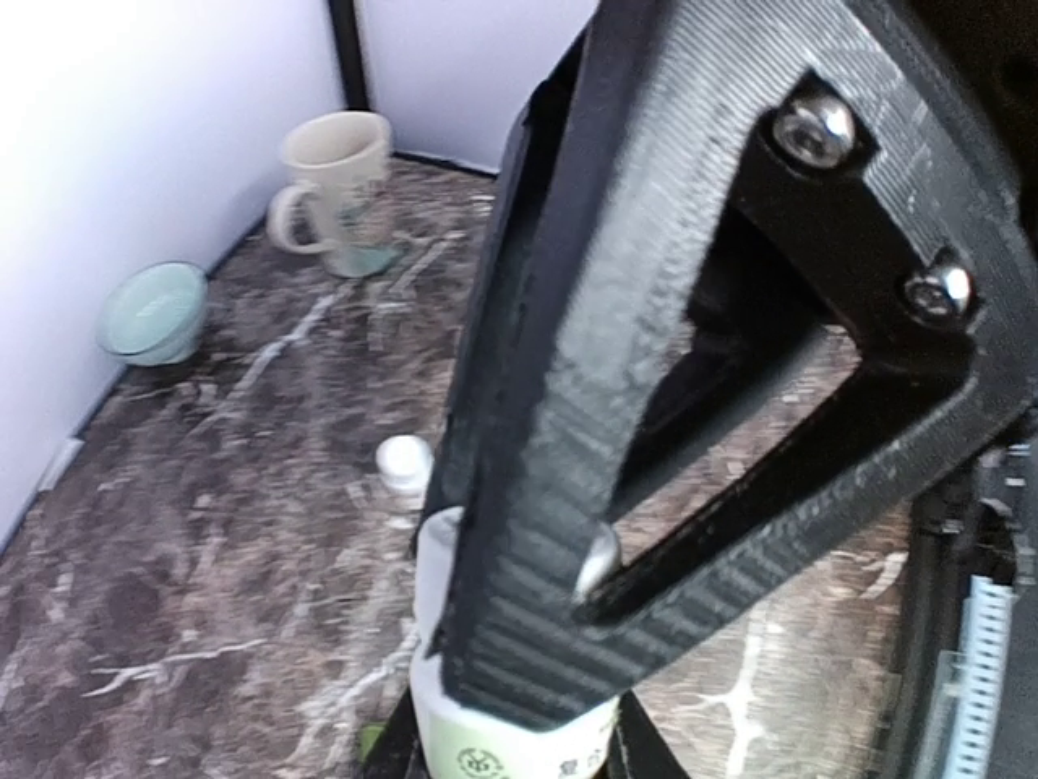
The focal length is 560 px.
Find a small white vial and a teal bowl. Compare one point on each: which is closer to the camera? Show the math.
Small white vial: at (403, 466), depth ≈ 34.9 cm
Teal bowl: at (154, 309), depth ≈ 46.3 cm
Comparison: 34.9 < 46.3
Closer to the camera: small white vial
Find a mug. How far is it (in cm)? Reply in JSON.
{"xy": [333, 192], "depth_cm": 42.5}
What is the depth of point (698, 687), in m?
0.319
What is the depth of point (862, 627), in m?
0.331
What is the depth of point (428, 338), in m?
0.478
